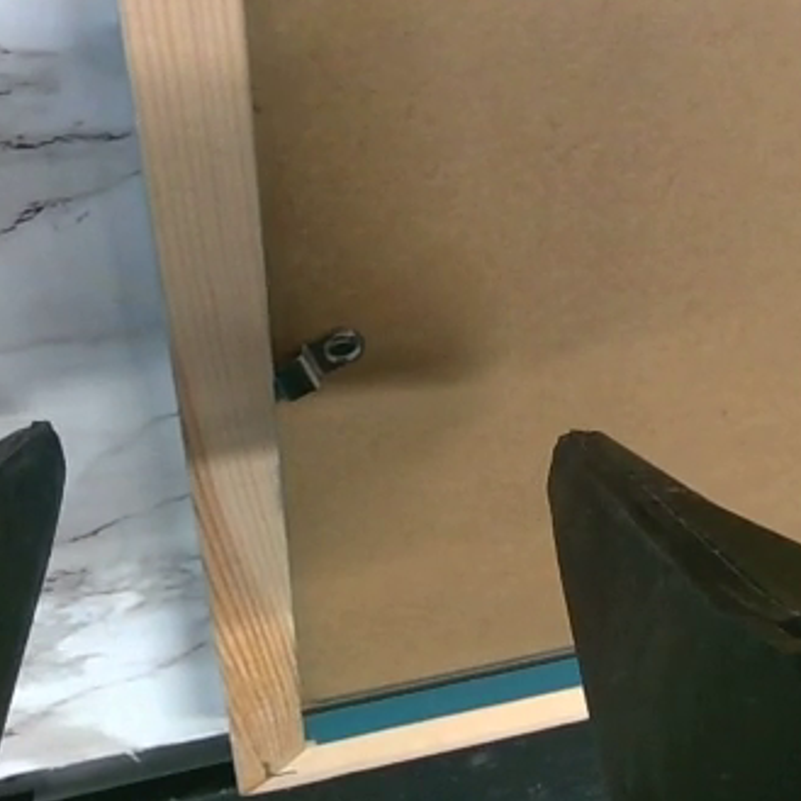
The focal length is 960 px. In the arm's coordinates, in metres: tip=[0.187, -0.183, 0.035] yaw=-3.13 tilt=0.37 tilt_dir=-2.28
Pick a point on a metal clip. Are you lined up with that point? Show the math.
Metal clip: pixel (337, 349)
Where the gripper would land: (294, 402)
Offset right in the image ≈ 0.008 m
Offset up in the image ≈ 0.009 m
Image right, in the arm's axes = (cos(yaw), sin(yaw)) = (cos(-3.13), sin(-3.13)) = (-1.000, -0.012)
Image up, in the arm's axes = (-sin(yaw), cos(yaw)) = (0.012, -1.000)
Move = offset right · image right + offset up · image up = 0.008 · (-1.000, -0.012) + 0.009 · (0.012, -1.000) = (-0.008, -0.009) m
Target = tip + move = (0.187, -0.183) + (-0.008, -0.009) = (0.179, -0.192) m
Distance to move = √((-0.008)² + (-0.009)²) = 0.012 m
Lined up (within 0.02 m)? 0.012 < 0.02, so yes
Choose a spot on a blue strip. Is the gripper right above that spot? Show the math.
Blue strip: pixel (522, 682)
Where the gripper would land: (294, 402)
Offset right in the image ≈ 0.050 m
Offset up in the image ≈ -0.092 m
Image right, in the arm's axes = (cos(yaw), sin(yaw)) = (cos(-3.13), sin(-3.13)) = (-1.000, -0.012)
Image up, in the arm's axes = (-sin(yaw), cos(yaw)) = (0.012, -1.000)
Move = offset right · image right + offset up · image up = 0.050 · (-1.000, -0.012) + (-0.092) · (0.012, -1.000) = (-0.051, 0.091) m
Target = tip + move = (0.187, -0.183) + (-0.051, 0.091) = (0.136, -0.092) m
Distance to move = √((-0.051)² + 0.091²) = 0.104 m
Lined up (within 0.02 m)? 0.104 ≥ 0.02, so no
